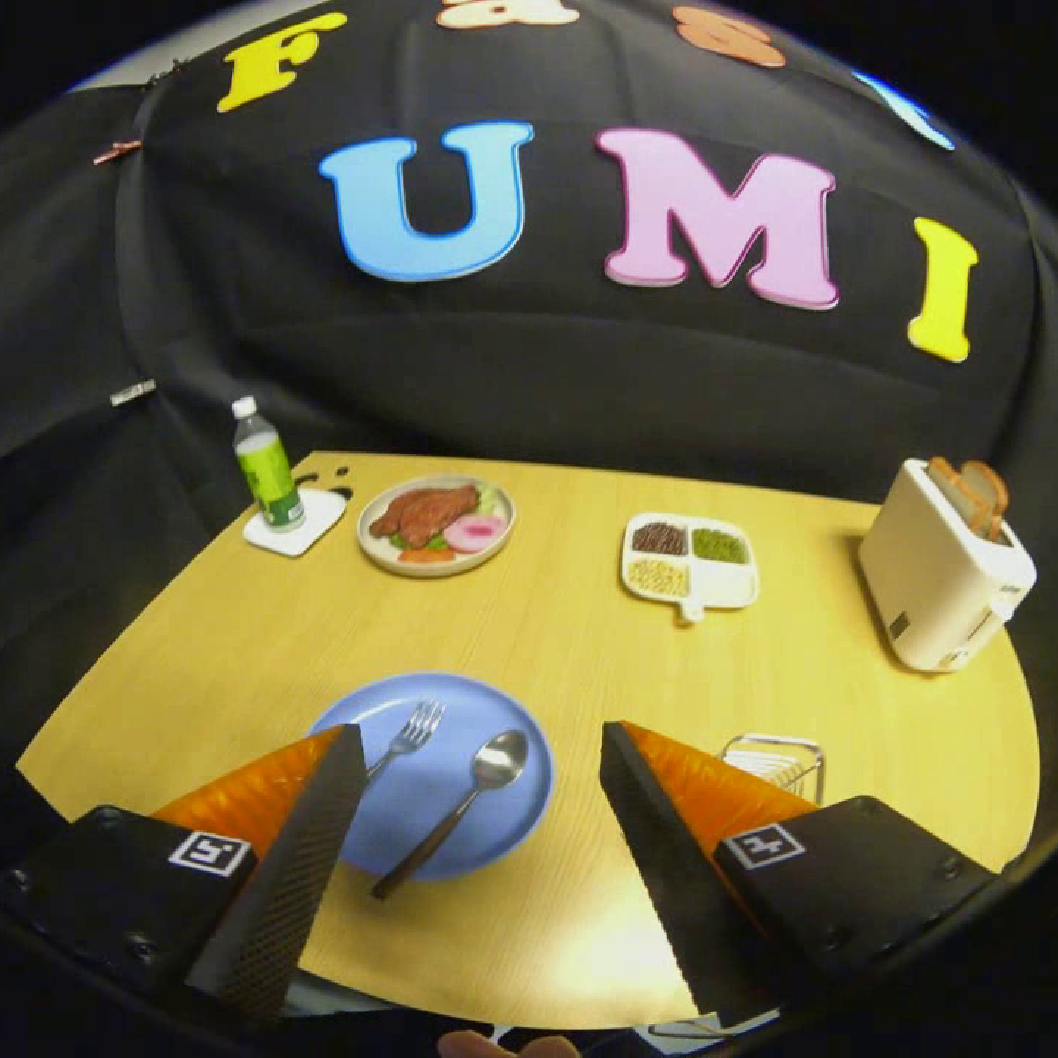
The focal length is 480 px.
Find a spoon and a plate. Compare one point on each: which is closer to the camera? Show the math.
Spoon: at (497, 766), depth ≈ 33.8 cm
Plate: at (379, 548), depth ≈ 59.1 cm
Comparison: 33.8 < 59.1
Closer: spoon
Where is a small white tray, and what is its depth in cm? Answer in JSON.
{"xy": [726, 582], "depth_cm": 48.6}
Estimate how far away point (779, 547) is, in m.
0.551
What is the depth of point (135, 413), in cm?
79.0
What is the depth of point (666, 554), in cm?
54.0
